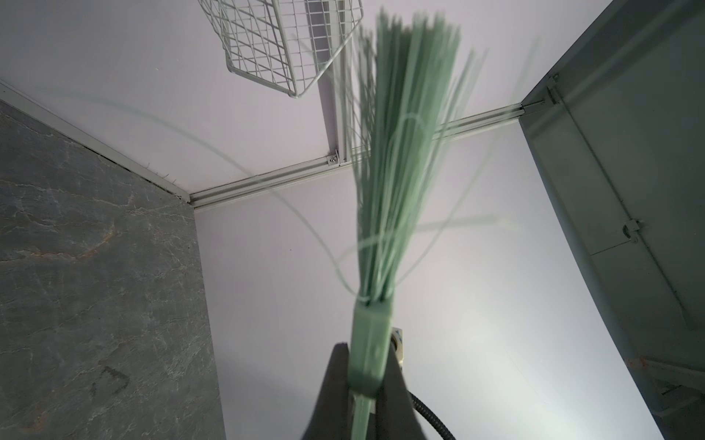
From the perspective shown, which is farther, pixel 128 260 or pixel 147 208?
pixel 147 208

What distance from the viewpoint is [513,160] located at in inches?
27.98

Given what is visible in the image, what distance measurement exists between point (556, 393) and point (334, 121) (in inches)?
31.25

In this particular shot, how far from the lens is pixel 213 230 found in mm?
637

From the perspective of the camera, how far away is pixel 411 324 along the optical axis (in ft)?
1.991

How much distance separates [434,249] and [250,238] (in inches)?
18.84

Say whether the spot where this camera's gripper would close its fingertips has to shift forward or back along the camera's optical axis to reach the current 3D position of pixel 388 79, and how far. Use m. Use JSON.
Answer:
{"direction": "back", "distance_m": 0.031}

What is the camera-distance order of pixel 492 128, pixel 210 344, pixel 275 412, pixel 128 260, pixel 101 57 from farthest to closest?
pixel 492 128 > pixel 275 412 > pixel 210 344 > pixel 128 260 > pixel 101 57

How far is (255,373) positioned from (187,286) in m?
0.249

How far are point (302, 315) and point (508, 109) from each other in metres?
0.761

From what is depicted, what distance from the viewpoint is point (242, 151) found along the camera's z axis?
54.4cm

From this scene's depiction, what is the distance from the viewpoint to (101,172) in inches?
14.12

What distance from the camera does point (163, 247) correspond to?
446 millimetres

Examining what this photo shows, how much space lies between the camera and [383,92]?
2.50 inches

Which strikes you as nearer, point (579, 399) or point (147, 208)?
point (147, 208)

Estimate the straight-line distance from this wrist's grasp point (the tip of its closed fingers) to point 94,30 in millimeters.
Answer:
414

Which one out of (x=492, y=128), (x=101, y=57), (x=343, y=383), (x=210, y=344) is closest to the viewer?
(x=343, y=383)

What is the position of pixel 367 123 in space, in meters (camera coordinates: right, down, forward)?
(0.003, -0.024, 0.069)

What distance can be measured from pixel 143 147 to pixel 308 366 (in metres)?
0.538

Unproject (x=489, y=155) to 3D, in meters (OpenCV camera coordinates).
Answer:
(0.370, -0.160, 0.694)

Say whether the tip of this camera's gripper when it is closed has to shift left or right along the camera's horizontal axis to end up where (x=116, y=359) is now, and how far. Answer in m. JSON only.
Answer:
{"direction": "left", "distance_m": 0.301}

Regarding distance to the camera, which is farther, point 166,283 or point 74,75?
point 166,283

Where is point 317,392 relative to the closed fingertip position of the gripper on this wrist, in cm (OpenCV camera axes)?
(-9.1, 32.8, 47.8)

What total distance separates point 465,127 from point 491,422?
0.689 m

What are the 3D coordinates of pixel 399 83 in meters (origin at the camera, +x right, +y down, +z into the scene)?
(0.011, -0.032, 0.063)

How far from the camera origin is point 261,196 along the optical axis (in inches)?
26.19

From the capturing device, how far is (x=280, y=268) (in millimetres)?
629
